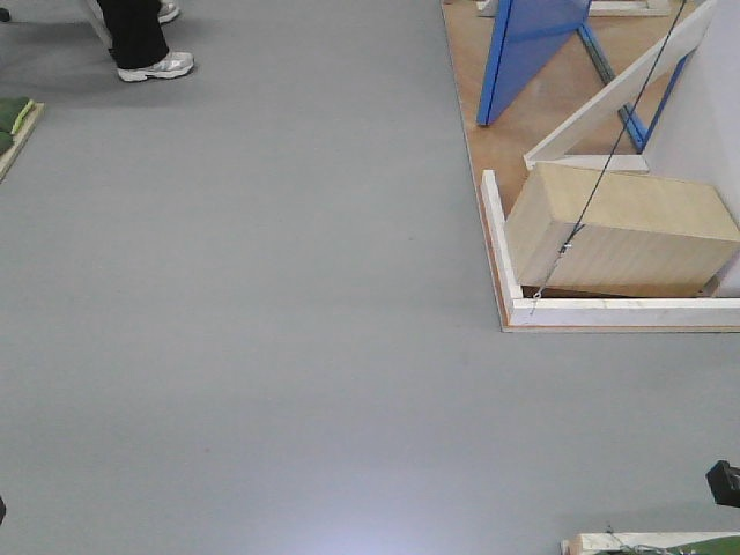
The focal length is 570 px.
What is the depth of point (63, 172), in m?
2.03
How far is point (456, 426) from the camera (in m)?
1.36
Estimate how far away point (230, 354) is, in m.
1.49
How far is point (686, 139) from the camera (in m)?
1.62
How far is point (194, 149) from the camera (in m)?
2.03
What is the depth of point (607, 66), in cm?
234.8
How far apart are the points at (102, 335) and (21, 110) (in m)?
1.09
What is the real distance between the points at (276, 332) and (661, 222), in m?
1.01
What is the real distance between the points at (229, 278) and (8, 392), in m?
0.62
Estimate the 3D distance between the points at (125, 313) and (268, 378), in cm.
47.4
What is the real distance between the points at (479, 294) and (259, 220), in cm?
73.0
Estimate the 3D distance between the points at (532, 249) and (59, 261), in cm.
138.0
